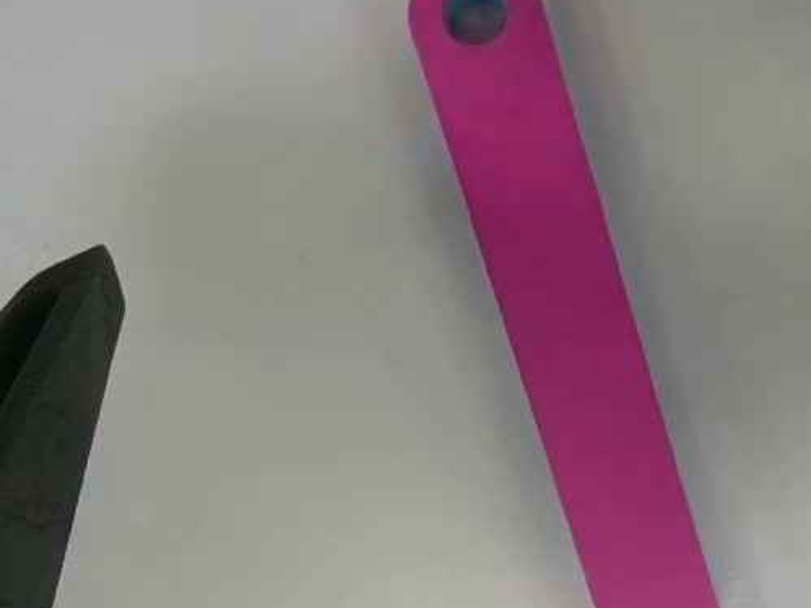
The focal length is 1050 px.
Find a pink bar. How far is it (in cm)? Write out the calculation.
Position in the image: (501, 95)
Opposite edges: (514, 353), (630, 317)
Span in the image = √((630 - 514)² + (353 - 317)²) = 121 px
Real span ≈ 1.9 cm
Depth = focal length · real span / span in the image = 1050 · 1.9 / 121 = 16.5 cm
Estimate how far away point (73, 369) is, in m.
0.11
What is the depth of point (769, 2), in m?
0.17
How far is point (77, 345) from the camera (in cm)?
11.0
